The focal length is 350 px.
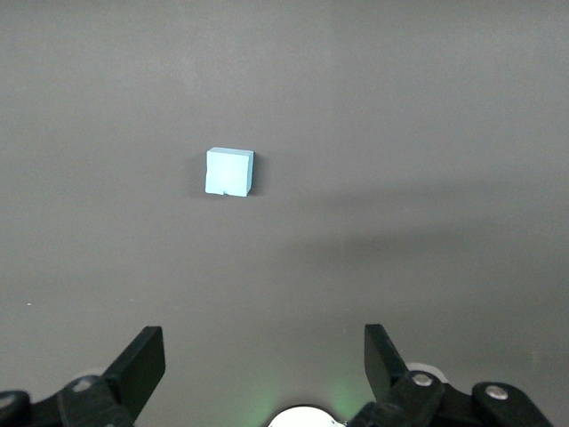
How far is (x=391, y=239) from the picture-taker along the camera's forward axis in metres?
0.582

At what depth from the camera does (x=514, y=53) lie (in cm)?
49.9

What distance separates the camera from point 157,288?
610mm

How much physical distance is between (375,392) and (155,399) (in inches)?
27.15

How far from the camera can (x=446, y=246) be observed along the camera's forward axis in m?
0.585

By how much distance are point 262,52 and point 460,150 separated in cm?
34.0

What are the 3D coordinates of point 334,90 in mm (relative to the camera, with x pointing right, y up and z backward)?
(71, 190, -515)

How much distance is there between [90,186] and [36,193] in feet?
0.300

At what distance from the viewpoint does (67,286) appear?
1.996ft

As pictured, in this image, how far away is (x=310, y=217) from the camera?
0.572m

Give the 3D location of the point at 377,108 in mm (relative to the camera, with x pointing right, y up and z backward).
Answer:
(137, 166, -522)

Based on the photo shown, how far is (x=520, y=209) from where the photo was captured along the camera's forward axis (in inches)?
22.28

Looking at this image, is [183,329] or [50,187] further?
[183,329]

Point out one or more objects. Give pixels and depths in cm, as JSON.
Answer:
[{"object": "blue block", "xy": [229, 172], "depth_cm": 49.6}]

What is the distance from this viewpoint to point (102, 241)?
1.919ft

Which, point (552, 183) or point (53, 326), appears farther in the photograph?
point (53, 326)

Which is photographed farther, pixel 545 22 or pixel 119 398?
pixel 545 22

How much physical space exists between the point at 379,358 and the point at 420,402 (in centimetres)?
3.1
